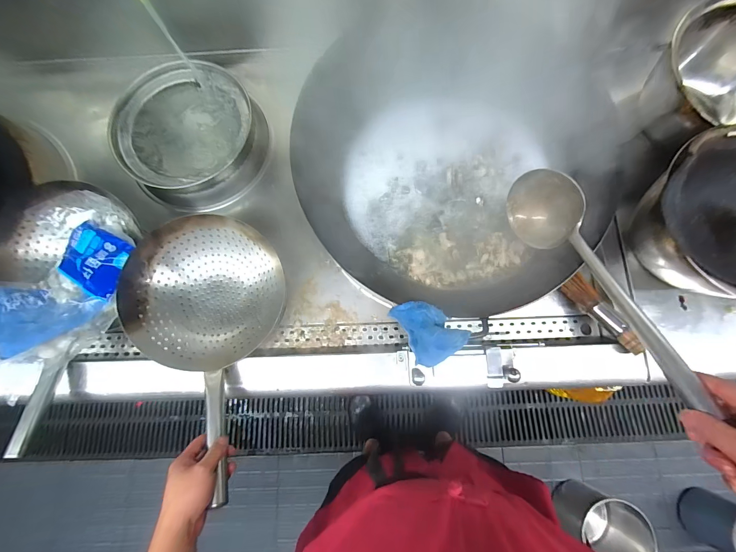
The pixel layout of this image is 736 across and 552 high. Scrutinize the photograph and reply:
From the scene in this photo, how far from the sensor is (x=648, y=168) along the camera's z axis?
2.268 feet

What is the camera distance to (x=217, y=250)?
0.687 meters

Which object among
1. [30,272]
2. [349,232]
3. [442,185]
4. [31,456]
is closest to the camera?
[349,232]

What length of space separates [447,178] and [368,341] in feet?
1.182

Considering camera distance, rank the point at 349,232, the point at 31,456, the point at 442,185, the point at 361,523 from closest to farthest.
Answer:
the point at 361,523
the point at 349,232
the point at 442,185
the point at 31,456

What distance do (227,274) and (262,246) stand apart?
11.4cm

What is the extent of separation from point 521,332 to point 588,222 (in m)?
0.278

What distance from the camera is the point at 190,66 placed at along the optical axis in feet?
2.303

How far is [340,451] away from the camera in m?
1.336

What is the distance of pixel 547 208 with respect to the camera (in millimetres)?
550

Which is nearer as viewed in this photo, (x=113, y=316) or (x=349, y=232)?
(x=349, y=232)

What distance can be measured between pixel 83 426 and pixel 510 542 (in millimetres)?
1713

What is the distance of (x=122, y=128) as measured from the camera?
716 mm

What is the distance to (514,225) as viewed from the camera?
589mm

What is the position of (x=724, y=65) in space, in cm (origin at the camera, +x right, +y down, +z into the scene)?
(68.8, -40.6, 62.3)

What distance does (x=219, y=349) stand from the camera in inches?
25.00

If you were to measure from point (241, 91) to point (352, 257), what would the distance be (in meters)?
0.498

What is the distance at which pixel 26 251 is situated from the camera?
668 millimetres

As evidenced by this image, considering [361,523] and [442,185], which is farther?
[442,185]

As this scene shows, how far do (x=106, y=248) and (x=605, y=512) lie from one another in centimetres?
182.3

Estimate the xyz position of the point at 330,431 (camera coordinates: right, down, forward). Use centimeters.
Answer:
(-15.6, 65.2, 135.1)

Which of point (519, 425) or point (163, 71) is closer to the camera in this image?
point (163, 71)

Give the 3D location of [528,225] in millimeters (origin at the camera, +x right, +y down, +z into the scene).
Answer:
(286, -90, 577)
